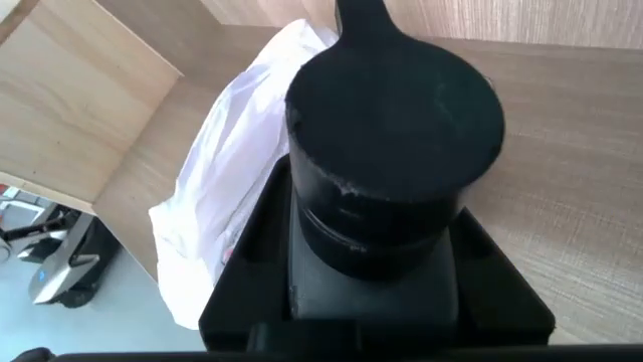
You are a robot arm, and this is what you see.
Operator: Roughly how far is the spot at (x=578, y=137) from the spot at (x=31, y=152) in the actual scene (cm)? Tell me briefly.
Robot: That's roughly 78.6 centimetres.
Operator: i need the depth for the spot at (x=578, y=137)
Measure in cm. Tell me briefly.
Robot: It's 30.7 centimetres away.
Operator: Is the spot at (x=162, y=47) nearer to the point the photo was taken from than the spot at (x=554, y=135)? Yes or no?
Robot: no
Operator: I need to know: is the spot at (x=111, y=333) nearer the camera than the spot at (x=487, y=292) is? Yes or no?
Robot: no
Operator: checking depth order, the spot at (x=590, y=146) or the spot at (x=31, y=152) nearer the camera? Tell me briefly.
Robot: The nearer one is the spot at (x=590, y=146).
